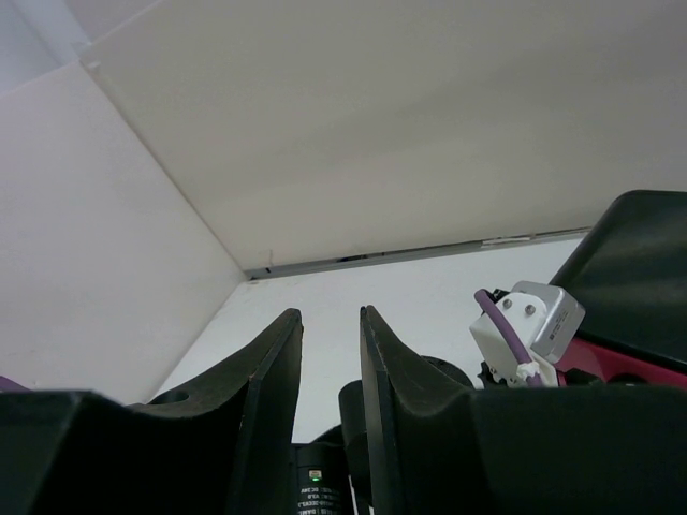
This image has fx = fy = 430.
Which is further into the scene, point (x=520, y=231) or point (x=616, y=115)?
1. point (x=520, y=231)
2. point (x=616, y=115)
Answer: 1
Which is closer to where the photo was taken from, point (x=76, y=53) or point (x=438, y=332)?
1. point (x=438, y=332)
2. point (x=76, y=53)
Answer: 1
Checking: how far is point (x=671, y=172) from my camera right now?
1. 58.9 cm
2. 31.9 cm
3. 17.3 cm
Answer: 1
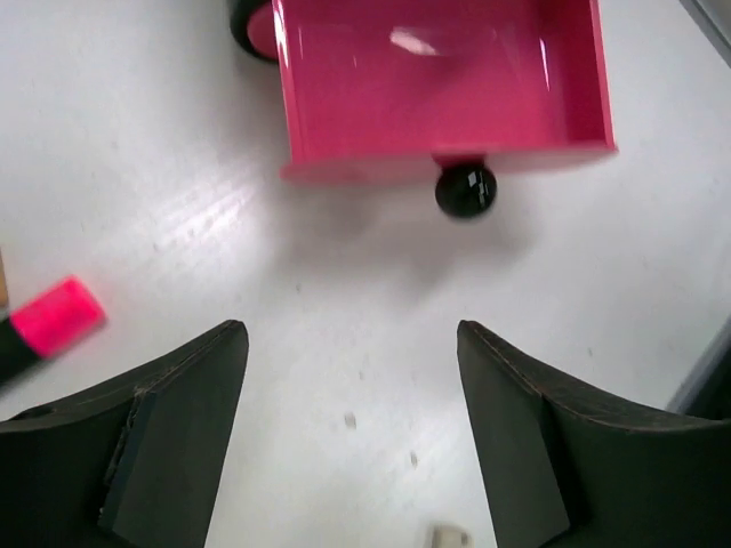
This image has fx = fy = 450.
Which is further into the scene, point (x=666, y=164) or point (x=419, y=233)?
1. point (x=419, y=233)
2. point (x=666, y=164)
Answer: 2
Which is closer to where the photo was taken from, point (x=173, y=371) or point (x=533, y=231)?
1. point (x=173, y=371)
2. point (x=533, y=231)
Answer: 1
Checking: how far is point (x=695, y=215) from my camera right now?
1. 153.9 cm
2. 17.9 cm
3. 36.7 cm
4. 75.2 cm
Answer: 3
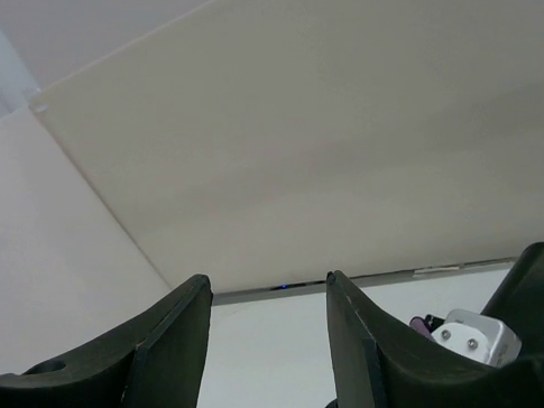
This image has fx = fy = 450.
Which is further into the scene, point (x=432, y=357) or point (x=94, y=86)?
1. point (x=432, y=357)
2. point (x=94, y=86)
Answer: 2
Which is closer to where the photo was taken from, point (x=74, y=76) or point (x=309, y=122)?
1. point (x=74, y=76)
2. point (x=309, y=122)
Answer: 2
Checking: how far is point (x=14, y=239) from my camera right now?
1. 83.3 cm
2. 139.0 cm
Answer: 1
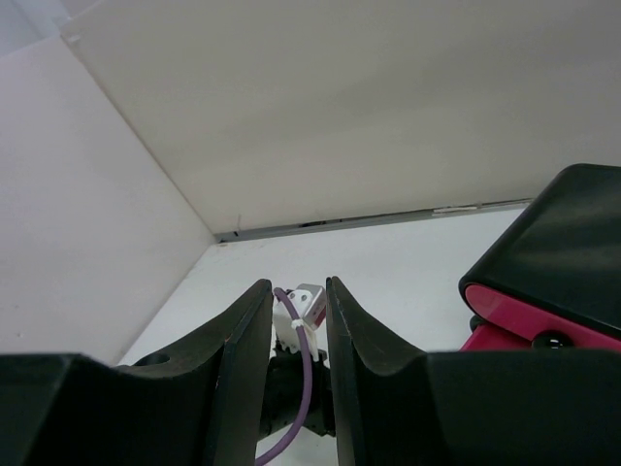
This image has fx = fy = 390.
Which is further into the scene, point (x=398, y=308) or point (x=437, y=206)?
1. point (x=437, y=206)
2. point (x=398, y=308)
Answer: 1
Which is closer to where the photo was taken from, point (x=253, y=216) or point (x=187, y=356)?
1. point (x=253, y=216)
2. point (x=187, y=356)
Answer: 2
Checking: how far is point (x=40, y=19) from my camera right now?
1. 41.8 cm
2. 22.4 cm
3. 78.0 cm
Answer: 3
